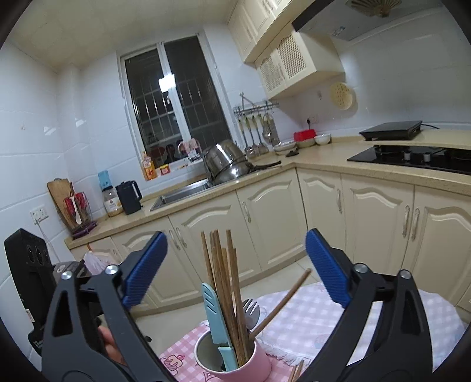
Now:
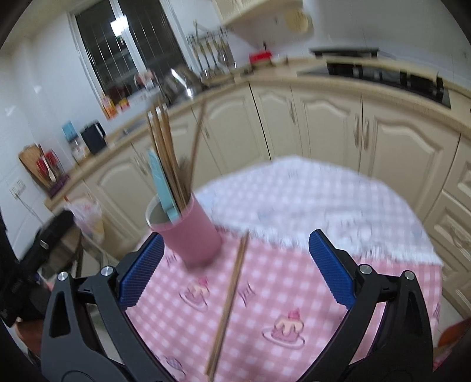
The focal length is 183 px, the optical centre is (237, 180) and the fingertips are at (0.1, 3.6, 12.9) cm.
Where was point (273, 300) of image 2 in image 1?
out of view
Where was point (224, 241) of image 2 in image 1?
[274, 368]
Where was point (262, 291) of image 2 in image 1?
out of view
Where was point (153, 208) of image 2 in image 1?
[202, 336]
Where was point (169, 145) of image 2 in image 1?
[235, 290]
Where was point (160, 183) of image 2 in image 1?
[214, 317]
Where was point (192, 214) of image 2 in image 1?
[253, 361]
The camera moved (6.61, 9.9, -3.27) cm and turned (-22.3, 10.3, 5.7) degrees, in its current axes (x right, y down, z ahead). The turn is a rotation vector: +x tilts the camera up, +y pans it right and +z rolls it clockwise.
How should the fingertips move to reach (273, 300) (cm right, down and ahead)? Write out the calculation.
Match in image 1: out of view, so can't triangulate
Depth by eye ~ 19.9 cm
Right of the camera ~ 4.8 cm
Down from the camera ~ 15.9 cm
Offset = (right, down, depth) - fingertips = (4.8, 15.9, 19.9) - (0.1, 3.6, 12.9) = (4.7, 12.3, 7.0) cm
Between the fingers? no
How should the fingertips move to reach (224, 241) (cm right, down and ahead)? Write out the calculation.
Match in image 1: (274, 368)
Lens distortion: too large to triangulate
Depth by eye ~ 30.3 cm
Right of the camera ~ -2.2 cm
Down from the camera ~ 10.4 cm
Offset = (right, down, depth) - fingertips = (-2.2, 10.4, 30.3) - (0.1, 3.6, 12.9) = (-2.3, 6.8, 17.4) cm
Between the fingers? no
